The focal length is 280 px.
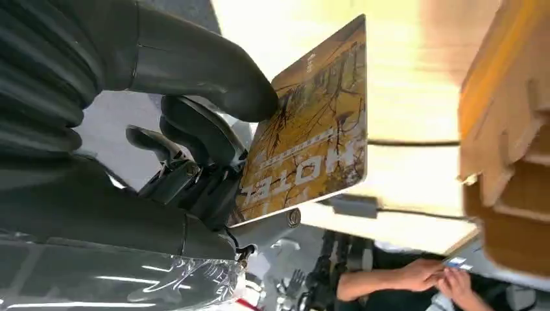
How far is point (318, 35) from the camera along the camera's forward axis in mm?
220

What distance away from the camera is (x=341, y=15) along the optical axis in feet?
0.660

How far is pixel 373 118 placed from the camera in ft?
0.936

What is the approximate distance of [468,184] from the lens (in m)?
0.160

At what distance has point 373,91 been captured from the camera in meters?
0.253
